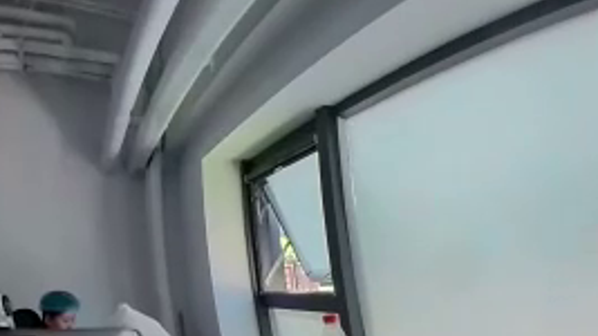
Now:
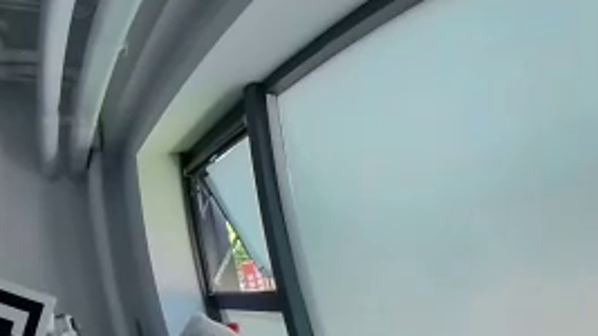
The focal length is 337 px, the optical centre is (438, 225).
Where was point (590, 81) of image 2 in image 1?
out of view
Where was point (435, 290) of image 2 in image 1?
[483, 299]
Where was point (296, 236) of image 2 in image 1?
[355, 245]
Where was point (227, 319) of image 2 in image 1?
[273, 317]
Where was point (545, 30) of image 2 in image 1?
[591, 86]
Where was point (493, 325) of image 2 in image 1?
[533, 332]
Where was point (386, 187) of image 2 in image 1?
[445, 208]
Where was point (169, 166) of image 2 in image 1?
[230, 172]
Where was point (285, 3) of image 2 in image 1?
[370, 44]
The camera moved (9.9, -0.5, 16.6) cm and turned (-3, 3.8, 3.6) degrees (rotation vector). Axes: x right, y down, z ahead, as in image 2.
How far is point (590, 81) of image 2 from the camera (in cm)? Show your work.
Match in image 1: out of view, so can't triangulate
Depth ≈ 69.9 cm
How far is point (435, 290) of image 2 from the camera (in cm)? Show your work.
Match in image 1: (483, 299)
Lens distortion: small
Without the rotation = (483, 299) rotated by (3, -3.8, -3.6) degrees = (464, 278)
Disparity in x = 464 − 435 = 29 px
Pixels from centre = 464 − 438 = 26 px
Depth = (focal length × move right − pixels from centre × move ahead) / disparity = (337 × 9.9 − 26 × 16.6) / 29 = (3336.3 − 431.6) / 29 = 2904.7 / 29 = 100.2 cm
